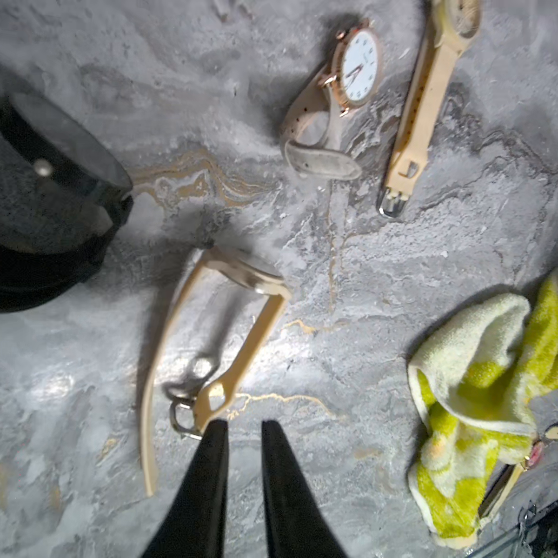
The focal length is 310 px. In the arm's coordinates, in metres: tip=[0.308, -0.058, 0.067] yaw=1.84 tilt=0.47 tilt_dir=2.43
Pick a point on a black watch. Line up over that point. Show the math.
Black watch: at (2, 202)
Spot straight below the gripper: (198, 347)
Gap right in the image ~ -0.068 m
Gap up in the image ~ 0.066 m
Image right, in the arm's axes = (cos(yaw), sin(yaw)) = (cos(1.84), sin(1.84)) = (-0.266, 0.964)
Image up, in the arm's axes = (-sin(yaw), cos(yaw)) = (-0.964, -0.266)
Move = gap right * image right + gap up * image up = -0.068 * (-0.266, 0.964) + 0.066 * (-0.964, -0.266) = (-0.046, -0.083) m
New position = tip + move = (0.308, -0.058) + (-0.046, -0.083) = (0.262, -0.141) m
Distance to move = sqrt((-0.046)**2 + (-0.083)**2) = 0.095 m
Lined up before moving (within 0.02 m)? 0.095 >= 0.02, so no
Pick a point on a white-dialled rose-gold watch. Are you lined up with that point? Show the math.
White-dialled rose-gold watch: at (356, 68)
Spot straight below the gripper: (198, 347)
Gap right in the image ~ 0.076 m
Gap up in the image ~ 0.121 m
Image right, in the arm's axes = (cos(yaw), sin(yaw)) = (cos(1.84), sin(1.84)) = (-0.266, 0.964)
Image up, in the arm's axes = (-sin(yaw), cos(yaw)) = (-0.964, -0.266)
Move = gap right * image right + gap up * image up = 0.076 * (-0.266, 0.964) + 0.121 * (-0.964, -0.266) = (-0.137, 0.041) m
New position = tip + move = (0.308, -0.058) + (-0.137, 0.041) = (0.171, -0.017) m
Distance to move = sqrt((-0.137)**2 + 0.041**2) = 0.143 m
Lined up (within 0.02 m)? 0.143 >= 0.02, so no
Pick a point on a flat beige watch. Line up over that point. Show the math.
Flat beige watch: at (432, 82)
Spot straight below the gripper: (198, 347)
Gap right in the image ~ 0.125 m
Gap up in the image ~ 0.121 m
Image right, in the arm's axes = (cos(yaw), sin(yaw)) = (cos(1.84), sin(1.84)) = (-0.266, 0.964)
Image up, in the arm's axes = (-sin(yaw), cos(yaw)) = (-0.964, -0.266)
Move = gap right * image right + gap up * image up = 0.125 * (-0.266, 0.964) + 0.121 * (-0.964, -0.266) = (-0.150, 0.088) m
New position = tip + move = (0.308, -0.058) + (-0.150, 0.088) = (0.158, 0.030) m
Distance to move = sqrt((-0.150)**2 + 0.088**2) = 0.174 m
Lined up before moving (within 0.02 m)? 0.174 >= 0.02, so no
